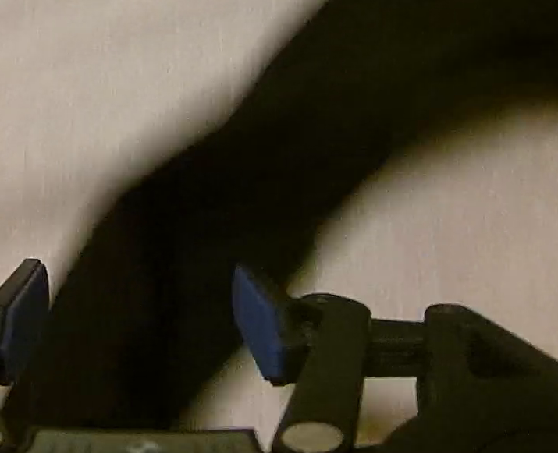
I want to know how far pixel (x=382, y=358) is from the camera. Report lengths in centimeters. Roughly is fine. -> 10cm
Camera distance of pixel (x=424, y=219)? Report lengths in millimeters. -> 247mm
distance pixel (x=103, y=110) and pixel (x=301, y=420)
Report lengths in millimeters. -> 231mm
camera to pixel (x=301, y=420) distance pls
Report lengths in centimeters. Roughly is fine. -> 7cm
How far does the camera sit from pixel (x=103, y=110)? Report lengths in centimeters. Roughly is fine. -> 27cm
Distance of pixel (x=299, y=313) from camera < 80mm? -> No
